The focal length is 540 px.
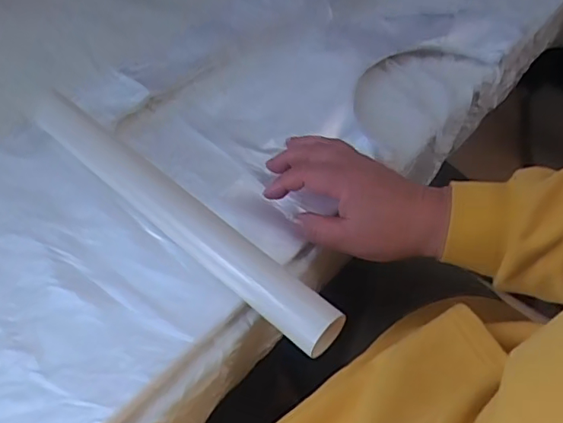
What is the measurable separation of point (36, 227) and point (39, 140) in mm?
97

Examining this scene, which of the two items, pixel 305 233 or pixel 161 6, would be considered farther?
pixel 161 6

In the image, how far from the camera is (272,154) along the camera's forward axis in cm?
52.5

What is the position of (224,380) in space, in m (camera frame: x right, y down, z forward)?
(-0.045, 0.132, 0.427)

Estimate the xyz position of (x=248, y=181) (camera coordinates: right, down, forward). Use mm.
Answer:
(-30, -28, 499)

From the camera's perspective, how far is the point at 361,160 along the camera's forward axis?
0.461 meters

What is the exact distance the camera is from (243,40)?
0.632 meters

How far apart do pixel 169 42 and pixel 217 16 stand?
2.97 inches

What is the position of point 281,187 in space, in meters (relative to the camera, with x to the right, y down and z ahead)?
(0.000, -0.020, 0.454)

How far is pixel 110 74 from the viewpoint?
23.12 inches

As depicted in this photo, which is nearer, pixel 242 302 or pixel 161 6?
pixel 242 302

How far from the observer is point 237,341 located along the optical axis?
0.420m

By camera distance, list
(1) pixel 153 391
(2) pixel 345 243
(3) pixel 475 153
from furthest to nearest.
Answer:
(3) pixel 475 153, (2) pixel 345 243, (1) pixel 153 391

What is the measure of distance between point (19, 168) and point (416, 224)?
36.3 centimetres

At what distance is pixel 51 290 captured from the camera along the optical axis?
43.7 cm

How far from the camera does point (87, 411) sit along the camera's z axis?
14.74 inches

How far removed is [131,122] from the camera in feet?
1.821

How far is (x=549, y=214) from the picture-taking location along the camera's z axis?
0.393 m

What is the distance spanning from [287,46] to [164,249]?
0.296 metres

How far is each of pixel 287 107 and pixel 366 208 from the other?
20.4 centimetres

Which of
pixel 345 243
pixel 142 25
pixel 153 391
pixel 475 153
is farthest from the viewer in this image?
pixel 475 153

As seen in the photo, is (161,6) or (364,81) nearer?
(364,81)

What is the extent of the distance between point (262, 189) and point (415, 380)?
0.210 m
